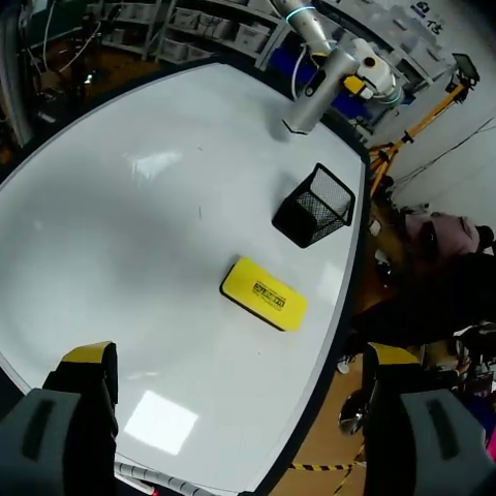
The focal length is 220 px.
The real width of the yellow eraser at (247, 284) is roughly 5.1 cm.
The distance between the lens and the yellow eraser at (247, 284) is 26.2 cm.
